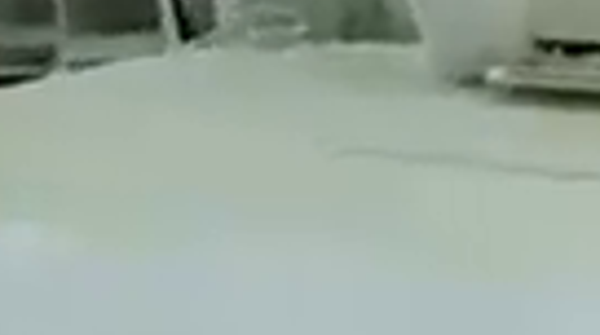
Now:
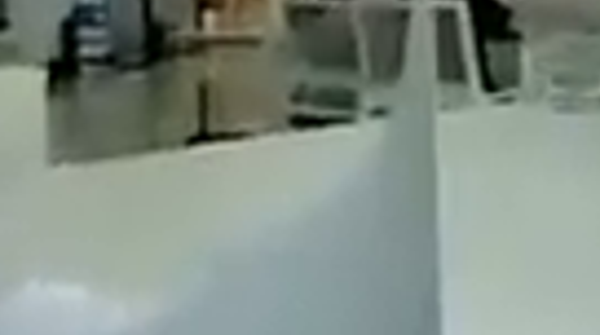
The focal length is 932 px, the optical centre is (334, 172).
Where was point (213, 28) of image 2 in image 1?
out of view
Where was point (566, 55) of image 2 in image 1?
out of view
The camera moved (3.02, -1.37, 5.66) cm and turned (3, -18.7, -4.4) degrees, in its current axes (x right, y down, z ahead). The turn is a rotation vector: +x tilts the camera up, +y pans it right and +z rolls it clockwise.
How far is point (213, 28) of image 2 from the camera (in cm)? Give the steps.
Same point in image 1: out of view, so can't triangulate
Estimated depth ~ 502.2 cm
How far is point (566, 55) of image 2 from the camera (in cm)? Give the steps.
Same point in image 1: out of view, so can't triangulate
Estimated depth ~ 108.4 cm
